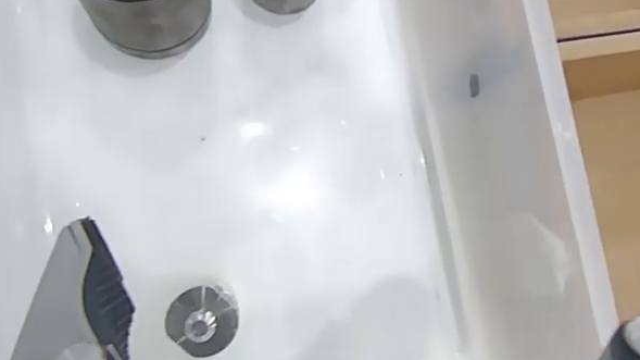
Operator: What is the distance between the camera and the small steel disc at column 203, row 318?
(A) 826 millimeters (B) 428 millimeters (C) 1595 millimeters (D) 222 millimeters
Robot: D
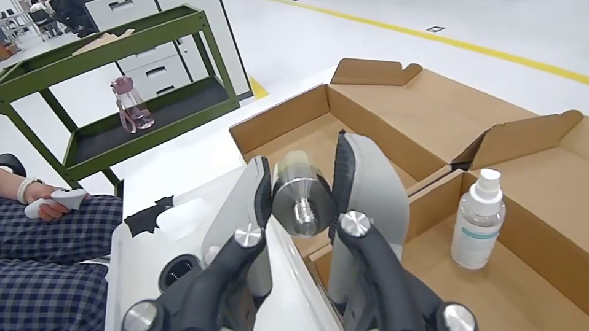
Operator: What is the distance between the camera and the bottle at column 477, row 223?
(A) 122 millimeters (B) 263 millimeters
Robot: B
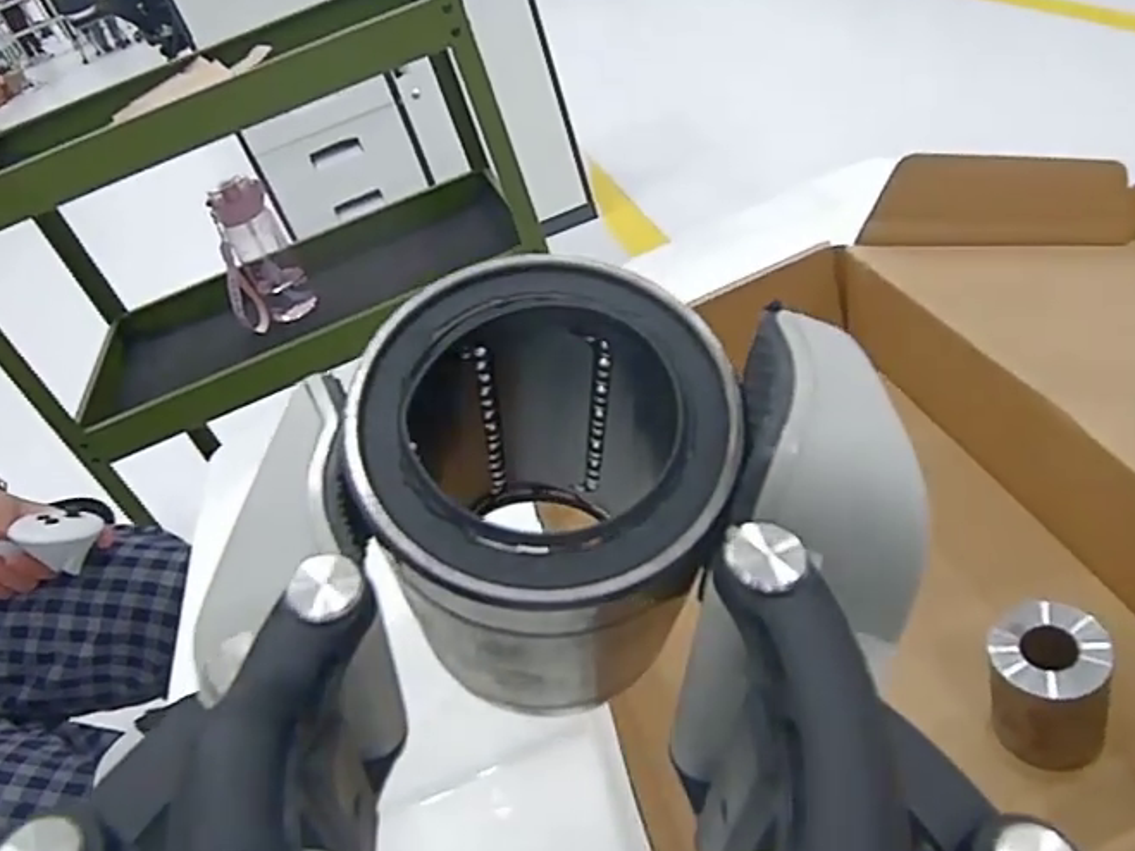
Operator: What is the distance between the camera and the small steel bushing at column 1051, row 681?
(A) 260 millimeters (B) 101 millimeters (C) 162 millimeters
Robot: A
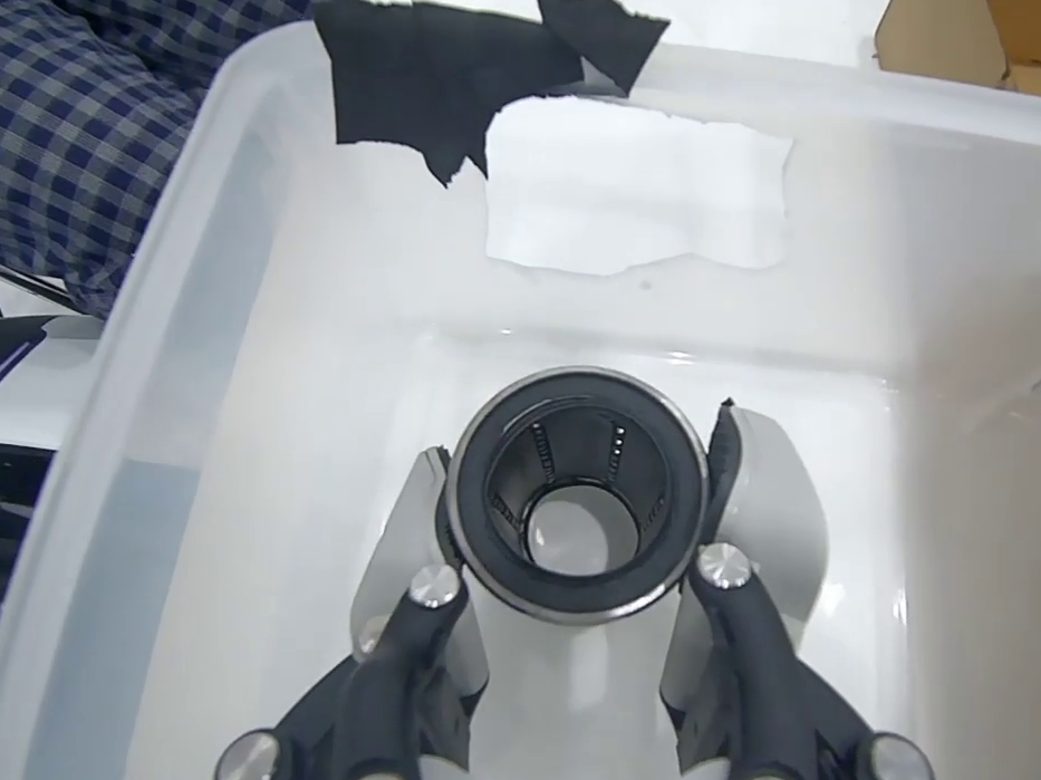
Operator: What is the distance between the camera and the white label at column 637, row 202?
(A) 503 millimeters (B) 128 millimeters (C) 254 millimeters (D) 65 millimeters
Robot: B
